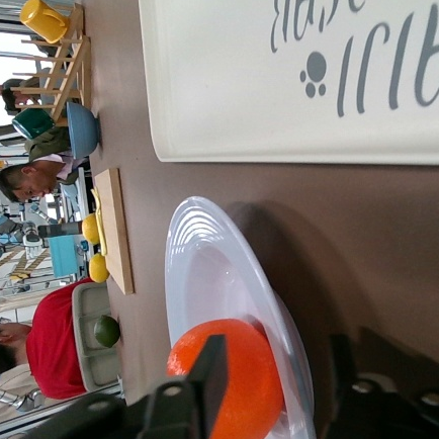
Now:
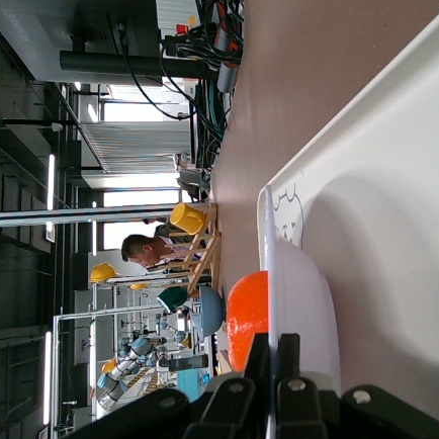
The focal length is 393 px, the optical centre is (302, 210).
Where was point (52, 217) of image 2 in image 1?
out of view
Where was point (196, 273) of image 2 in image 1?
[62, 92]
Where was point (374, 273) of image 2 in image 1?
out of view
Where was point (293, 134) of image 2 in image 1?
out of view
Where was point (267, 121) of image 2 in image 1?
out of view
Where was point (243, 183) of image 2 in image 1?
out of view
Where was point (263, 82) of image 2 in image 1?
out of view
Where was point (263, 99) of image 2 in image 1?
out of view
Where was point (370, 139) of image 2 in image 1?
out of view
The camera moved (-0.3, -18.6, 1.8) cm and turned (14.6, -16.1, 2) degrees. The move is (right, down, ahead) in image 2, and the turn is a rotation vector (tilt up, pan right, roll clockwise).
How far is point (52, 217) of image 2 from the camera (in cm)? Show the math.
Match in image 1: out of view, so can't triangulate
Depth by eye ~ 126.1 cm
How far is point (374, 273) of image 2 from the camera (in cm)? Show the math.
Match in image 1: out of view, so can't triangulate
Depth by eye ~ 19.6 cm
